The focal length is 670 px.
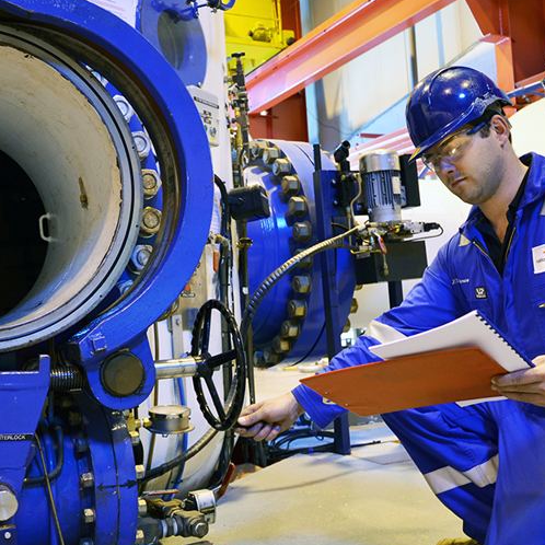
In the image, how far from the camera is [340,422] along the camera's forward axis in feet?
8.99

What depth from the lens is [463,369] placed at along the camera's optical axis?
108 centimetres

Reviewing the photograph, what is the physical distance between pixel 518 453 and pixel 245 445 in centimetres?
154

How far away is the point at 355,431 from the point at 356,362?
1.85 m

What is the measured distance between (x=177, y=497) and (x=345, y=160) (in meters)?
1.64

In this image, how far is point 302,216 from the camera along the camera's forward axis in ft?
10.4

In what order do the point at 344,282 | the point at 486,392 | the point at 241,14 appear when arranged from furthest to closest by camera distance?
the point at 241,14 → the point at 344,282 → the point at 486,392

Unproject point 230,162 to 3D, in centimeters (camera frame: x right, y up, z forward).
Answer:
(-15, 39, 236)

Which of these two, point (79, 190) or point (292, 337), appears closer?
point (79, 190)

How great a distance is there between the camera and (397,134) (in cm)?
681

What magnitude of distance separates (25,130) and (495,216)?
3.71 feet

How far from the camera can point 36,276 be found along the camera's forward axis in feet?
6.10

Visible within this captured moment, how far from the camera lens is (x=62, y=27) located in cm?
125

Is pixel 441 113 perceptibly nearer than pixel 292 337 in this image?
Yes

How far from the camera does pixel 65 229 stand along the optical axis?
165 centimetres

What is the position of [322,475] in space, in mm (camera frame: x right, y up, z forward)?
(180, -733, 2415)

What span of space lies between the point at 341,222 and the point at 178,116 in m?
1.71

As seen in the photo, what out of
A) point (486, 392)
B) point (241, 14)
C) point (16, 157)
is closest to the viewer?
point (486, 392)

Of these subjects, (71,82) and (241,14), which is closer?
(71,82)

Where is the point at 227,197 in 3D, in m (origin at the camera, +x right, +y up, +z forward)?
(-0.15, 0.25, 2.25)

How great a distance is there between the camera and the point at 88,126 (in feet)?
4.59

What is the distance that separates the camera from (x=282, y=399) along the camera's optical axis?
144 cm

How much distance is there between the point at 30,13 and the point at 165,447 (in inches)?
46.0
